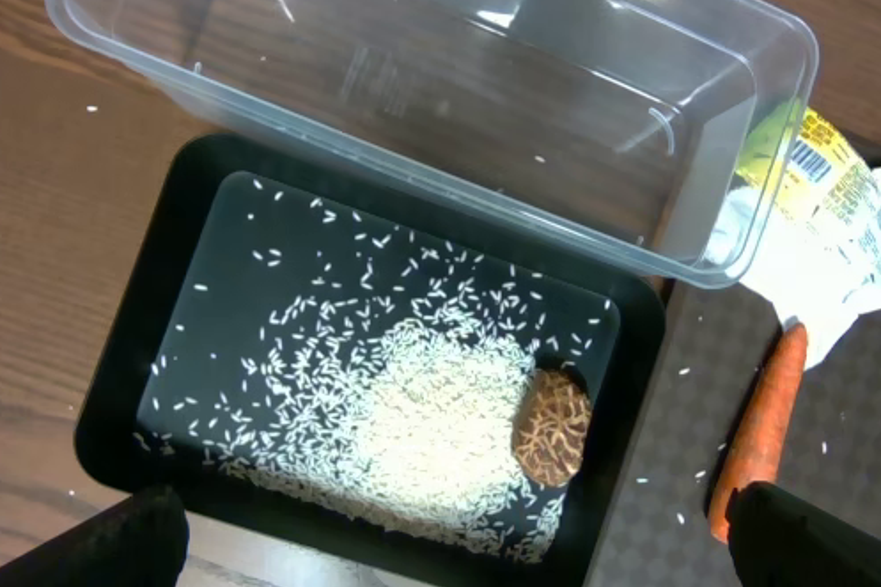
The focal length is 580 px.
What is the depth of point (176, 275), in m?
0.317
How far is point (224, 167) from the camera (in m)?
0.320
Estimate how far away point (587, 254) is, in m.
0.313
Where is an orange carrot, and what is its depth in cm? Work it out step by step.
Location: (761, 435)
Endpoints: (723, 542), (803, 327)
Span in pixels = √((803 - 723)² + (542 - 327)²) = 229 px
Actual span ≈ 13.6 cm
Depth = focal length · actual span / span in pixels = 580 · 13.6 / 229 = 34.4 cm
